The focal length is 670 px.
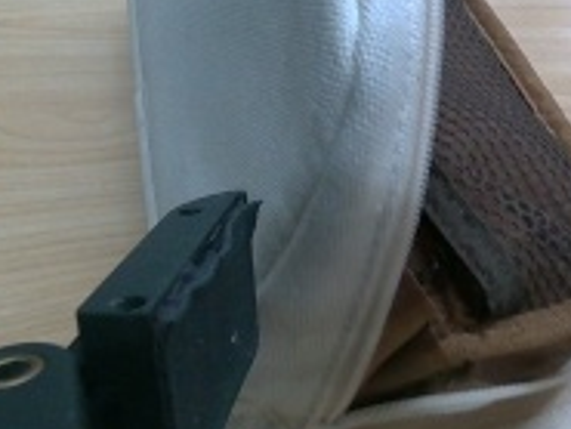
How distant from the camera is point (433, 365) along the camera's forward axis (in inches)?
5.44

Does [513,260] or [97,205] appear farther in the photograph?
[97,205]

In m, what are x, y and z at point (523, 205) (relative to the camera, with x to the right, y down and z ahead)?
(0.059, -0.002, 0.159)

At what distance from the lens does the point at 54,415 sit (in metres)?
0.068

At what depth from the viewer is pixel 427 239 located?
5.97 inches

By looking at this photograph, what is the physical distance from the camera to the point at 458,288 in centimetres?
14.6

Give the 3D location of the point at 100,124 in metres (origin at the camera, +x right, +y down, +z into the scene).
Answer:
(-0.062, -0.030, 0.250)

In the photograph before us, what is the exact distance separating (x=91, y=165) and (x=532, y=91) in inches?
5.71

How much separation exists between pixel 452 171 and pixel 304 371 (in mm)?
65

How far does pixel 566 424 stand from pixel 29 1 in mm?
265

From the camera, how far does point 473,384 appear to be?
144 millimetres

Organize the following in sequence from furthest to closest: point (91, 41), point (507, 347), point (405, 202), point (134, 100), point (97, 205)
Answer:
point (91, 41) > point (134, 100) > point (97, 205) > point (507, 347) > point (405, 202)

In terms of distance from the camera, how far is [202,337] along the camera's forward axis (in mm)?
85

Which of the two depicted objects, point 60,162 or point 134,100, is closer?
point 60,162

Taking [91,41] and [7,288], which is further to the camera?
[91,41]

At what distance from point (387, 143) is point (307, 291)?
1.15 inches

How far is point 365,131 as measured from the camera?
0.110 m

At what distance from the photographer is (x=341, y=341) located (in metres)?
0.121

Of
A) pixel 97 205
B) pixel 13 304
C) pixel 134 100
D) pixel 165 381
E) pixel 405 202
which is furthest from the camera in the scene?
pixel 134 100

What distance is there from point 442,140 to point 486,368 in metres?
0.059

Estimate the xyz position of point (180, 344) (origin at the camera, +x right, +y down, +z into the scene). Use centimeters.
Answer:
(-1.1, 1.5, 7.9)

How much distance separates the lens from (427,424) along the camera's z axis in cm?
16.8
